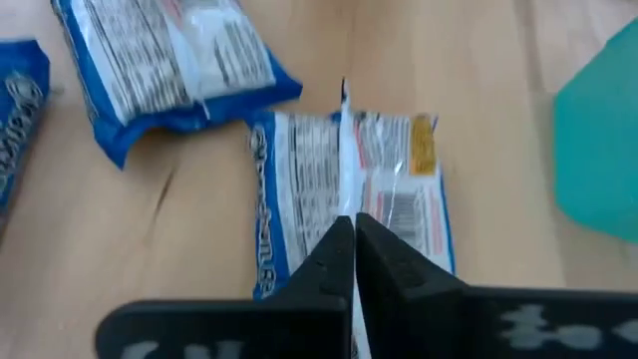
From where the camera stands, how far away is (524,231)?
19.9 cm

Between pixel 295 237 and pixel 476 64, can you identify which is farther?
pixel 476 64

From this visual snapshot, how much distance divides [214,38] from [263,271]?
0.126 m

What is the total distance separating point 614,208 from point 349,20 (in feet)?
0.673

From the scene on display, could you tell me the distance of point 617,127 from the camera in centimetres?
17.7

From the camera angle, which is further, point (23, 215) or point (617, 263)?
point (617, 263)

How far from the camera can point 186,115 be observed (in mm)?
171

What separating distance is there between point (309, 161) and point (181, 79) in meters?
0.080

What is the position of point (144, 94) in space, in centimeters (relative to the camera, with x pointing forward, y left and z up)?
(15.8, 8.7, 4.2)

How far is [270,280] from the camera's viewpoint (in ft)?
0.469

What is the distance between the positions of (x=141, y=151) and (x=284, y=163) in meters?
0.085

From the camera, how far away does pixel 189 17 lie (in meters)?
0.174

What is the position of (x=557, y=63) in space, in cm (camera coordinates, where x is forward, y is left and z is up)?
(26.0, -19.4, 9.5)

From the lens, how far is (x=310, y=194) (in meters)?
0.149

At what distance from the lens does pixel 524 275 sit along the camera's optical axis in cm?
18.9

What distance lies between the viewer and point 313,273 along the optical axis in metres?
0.066

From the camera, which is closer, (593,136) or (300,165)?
(300,165)

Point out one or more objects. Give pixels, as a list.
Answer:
- mid-table packet (349, 179)
